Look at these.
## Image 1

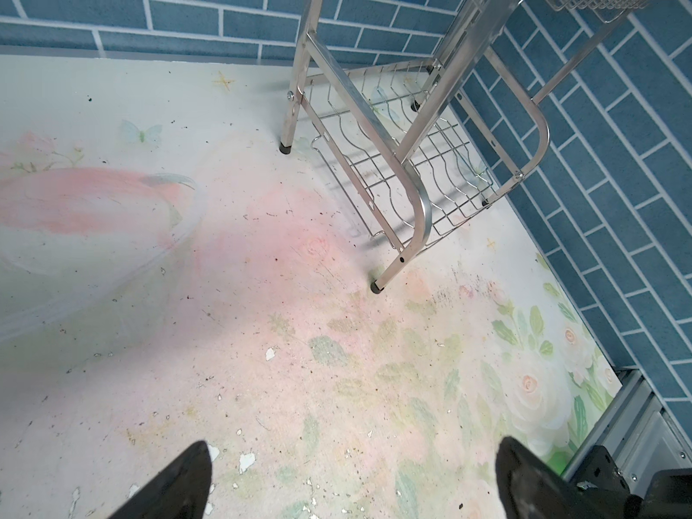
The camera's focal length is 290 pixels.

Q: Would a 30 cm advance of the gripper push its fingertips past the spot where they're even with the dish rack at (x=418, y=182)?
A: yes
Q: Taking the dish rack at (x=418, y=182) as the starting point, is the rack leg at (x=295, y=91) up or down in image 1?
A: up
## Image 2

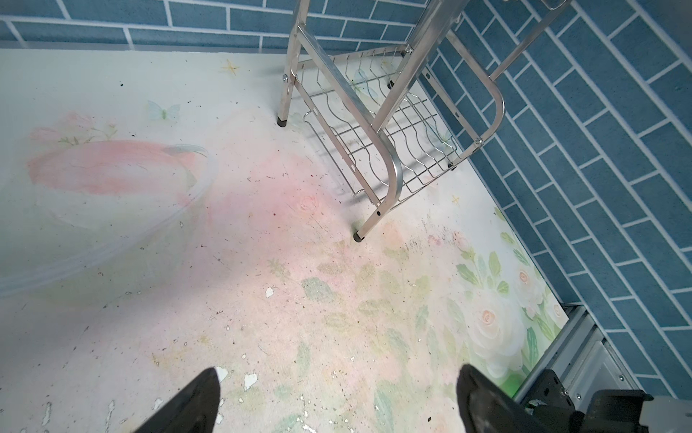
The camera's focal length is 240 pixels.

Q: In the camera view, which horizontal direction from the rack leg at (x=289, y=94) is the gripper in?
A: right
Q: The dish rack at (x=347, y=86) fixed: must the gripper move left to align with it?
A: no
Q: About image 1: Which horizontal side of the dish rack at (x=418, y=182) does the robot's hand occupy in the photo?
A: left
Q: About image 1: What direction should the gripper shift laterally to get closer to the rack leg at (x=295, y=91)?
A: left
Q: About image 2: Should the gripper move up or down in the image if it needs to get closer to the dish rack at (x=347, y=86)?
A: up
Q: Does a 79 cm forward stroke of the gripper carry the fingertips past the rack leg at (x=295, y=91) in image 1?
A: yes
